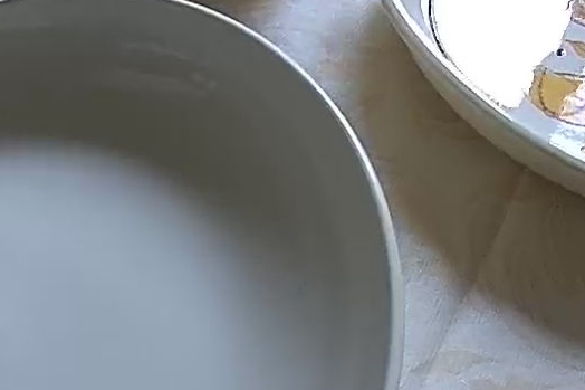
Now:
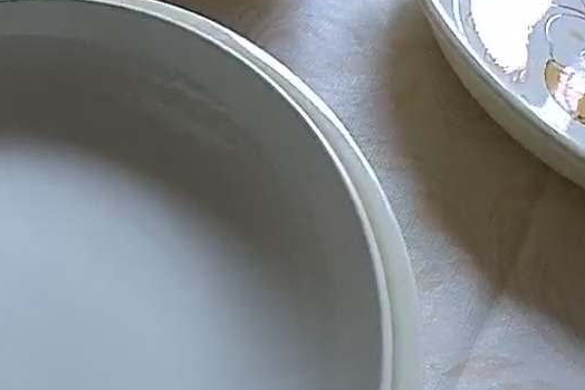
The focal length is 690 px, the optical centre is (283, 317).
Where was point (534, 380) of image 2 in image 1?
[506, 376]
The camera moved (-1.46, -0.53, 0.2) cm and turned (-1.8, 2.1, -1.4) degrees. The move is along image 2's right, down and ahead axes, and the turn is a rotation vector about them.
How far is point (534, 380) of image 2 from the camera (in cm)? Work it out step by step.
Match in image 1: (506, 376)
Lens distortion: too large to triangulate
Depth ~ 17.0 cm
